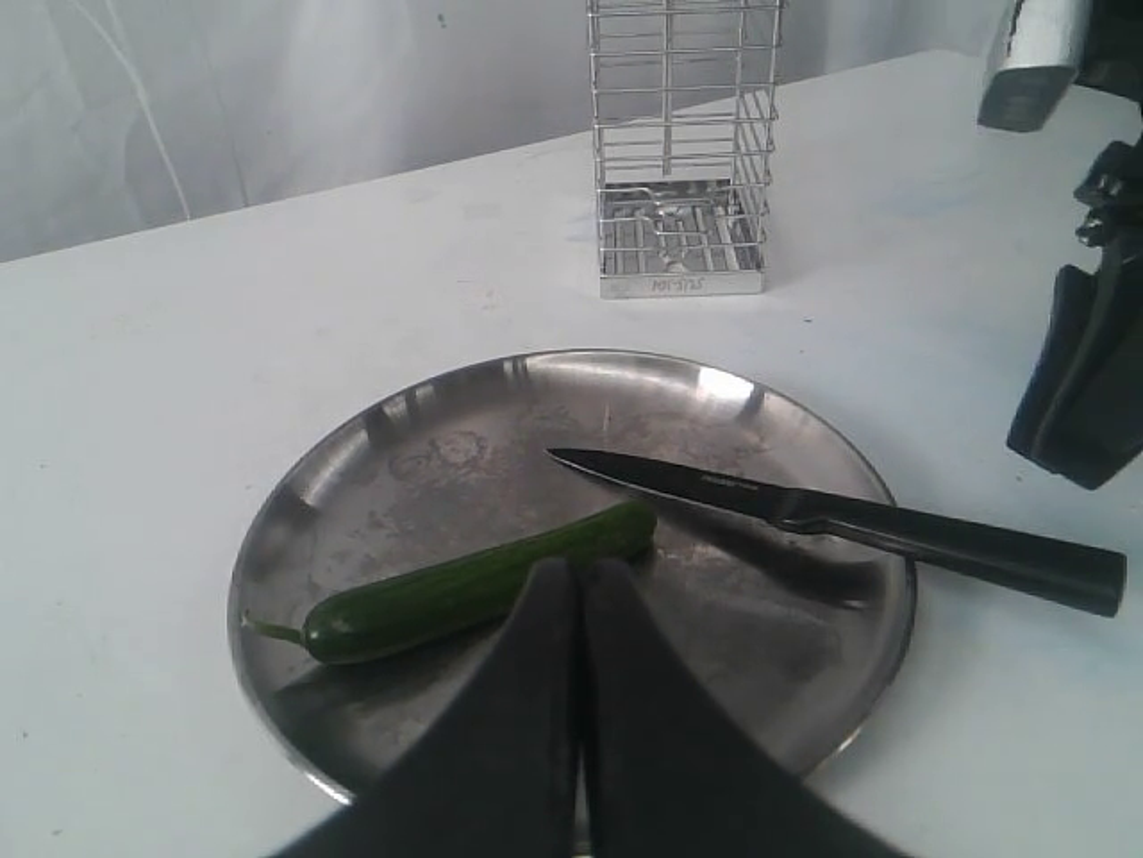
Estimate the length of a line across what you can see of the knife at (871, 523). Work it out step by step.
Actual span ≈ 21.5 cm
Edge pixels: (568, 448), (1124, 587)
Span in the image = √((1124 - 568)² + (587 - 448)²) = 573 px
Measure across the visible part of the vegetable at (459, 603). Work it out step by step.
Actual span ≈ 2.5 cm
Edge pixels: (447, 561), (467, 628)
Span in the image = √((467 - 447)² + (628 - 561)²) = 70 px
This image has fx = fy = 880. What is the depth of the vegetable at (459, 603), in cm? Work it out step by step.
Depth = focal length × actual span / span in the image = 880 × 2.5 / 70 = 31.4 cm
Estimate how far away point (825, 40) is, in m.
0.883
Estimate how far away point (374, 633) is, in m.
0.296
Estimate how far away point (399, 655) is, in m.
0.305
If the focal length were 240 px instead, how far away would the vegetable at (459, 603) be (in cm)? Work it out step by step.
Depth = focal length × actual span / span in the image = 240 × 2.5 / 70 = 8.6 cm
